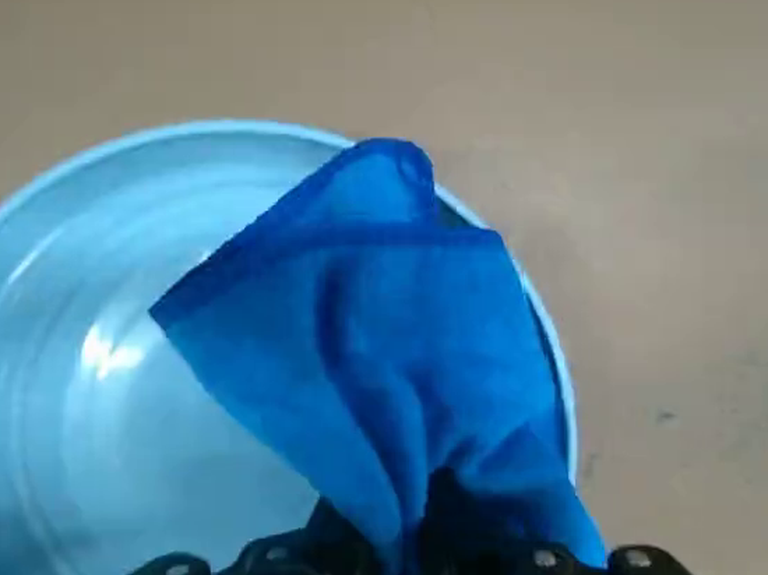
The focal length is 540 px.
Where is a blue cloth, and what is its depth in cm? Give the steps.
Position in the image: (360, 325)
Edge pixels: (282, 454), (536, 328)
Size in pixels = √((536 - 282)² + (454 - 328)²) = 284 px
Physical size ≈ 7.3 cm
Distance = focal length · physical size / size in pixels = 540 · 7.3 / 284 = 13.9 cm
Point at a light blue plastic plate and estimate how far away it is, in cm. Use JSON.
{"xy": [119, 468], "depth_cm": 17.7}
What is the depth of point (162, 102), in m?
0.174
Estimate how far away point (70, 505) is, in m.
0.176
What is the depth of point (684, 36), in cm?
18.7
